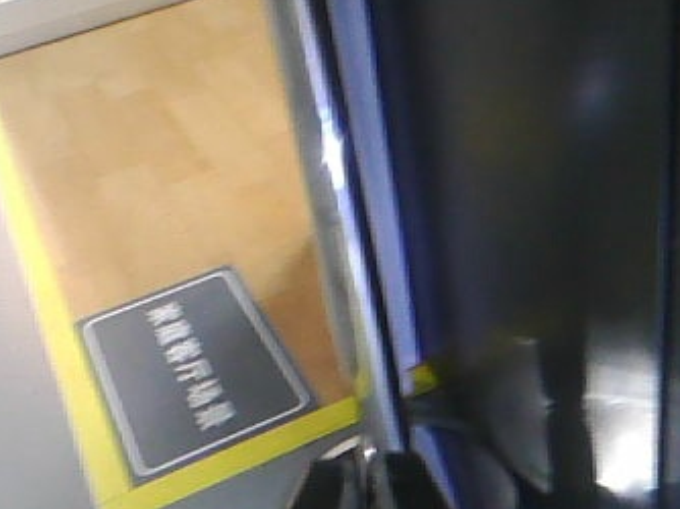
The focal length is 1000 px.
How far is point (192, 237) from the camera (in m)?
1.98
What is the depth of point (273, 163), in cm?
214.3
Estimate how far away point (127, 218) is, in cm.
206.4
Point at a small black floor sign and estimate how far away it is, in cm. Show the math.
Location: (194, 369)
Edges: (108, 403), (273, 334)
Span in pixels = sqrt((273 - 108)^2 + (403 - 334)^2) = 179 px
True span: about 29.0 cm
Depth = focal length * true span / span in pixels = 1000 * 29.0 / 179 = 162.0 cm
